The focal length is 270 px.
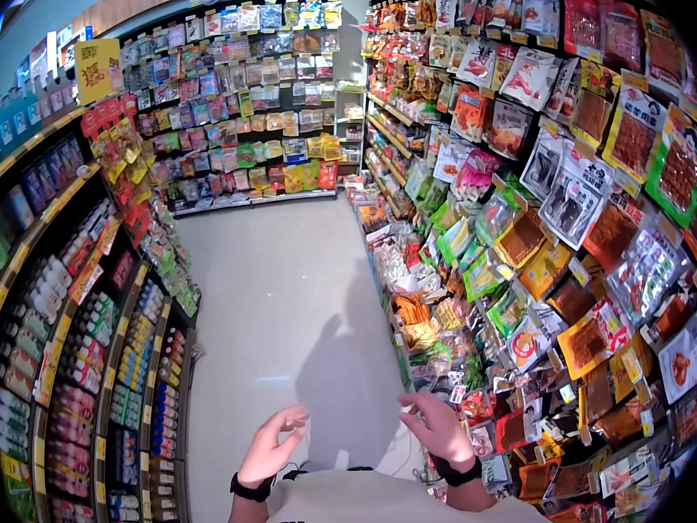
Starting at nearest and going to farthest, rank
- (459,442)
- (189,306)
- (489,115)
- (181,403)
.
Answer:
(459,442)
(489,115)
(181,403)
(189,306)

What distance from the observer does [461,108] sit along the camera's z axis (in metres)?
1.04

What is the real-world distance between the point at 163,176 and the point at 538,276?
9.758ft

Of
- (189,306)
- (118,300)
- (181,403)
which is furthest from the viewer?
(189,306)

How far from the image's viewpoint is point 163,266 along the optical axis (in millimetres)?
1201

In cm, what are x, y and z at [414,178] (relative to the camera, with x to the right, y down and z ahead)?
(43.5, -53.4, 165.2)

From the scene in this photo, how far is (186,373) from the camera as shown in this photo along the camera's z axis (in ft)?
4.29

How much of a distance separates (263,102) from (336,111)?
714mm

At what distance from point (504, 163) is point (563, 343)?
826 mm

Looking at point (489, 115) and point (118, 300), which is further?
point (489, 115)

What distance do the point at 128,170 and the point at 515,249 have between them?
5.559ft

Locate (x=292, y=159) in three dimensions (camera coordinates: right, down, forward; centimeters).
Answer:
(-54.1, -100.0, 245.8)

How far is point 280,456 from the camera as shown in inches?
11.12

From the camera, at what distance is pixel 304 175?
2.59 m

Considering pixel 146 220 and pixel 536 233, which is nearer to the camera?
pixel 536 233

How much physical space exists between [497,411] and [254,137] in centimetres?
280.4

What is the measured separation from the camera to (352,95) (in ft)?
7.30

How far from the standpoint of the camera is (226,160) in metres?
2.23

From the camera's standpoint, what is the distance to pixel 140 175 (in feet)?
3.18

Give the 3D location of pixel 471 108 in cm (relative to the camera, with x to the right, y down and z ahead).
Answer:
(57.1, -68.8, 97.6)

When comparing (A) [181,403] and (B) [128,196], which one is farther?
(A) [181,403]

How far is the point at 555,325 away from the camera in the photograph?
72.7 centimetres

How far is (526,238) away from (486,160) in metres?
0.45
